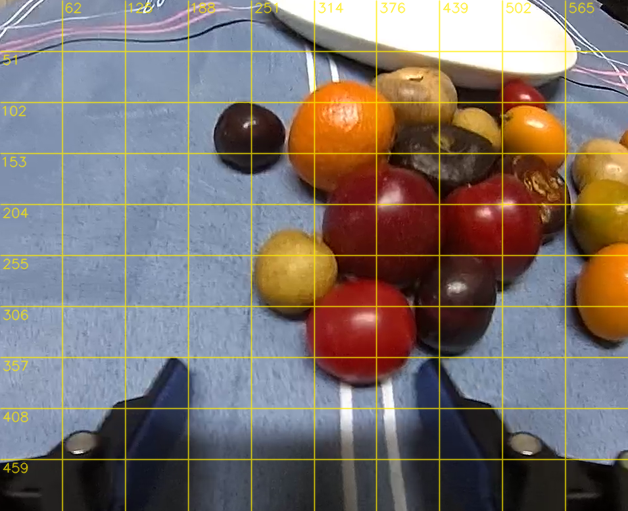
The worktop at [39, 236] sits 146 mm from the camera.
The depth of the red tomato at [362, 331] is 108 mm.
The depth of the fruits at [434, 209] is 126 mm.
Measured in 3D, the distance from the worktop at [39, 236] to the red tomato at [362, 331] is 140 mm.
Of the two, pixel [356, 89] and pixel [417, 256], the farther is pixel [356, 89].
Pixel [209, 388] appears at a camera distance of 117 mm.
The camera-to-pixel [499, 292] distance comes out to 144 mm.
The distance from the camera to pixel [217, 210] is 160 mm.
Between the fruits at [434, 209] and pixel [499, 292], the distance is 47 mm.
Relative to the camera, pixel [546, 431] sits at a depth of 111 mm.
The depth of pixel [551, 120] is 169 mm.
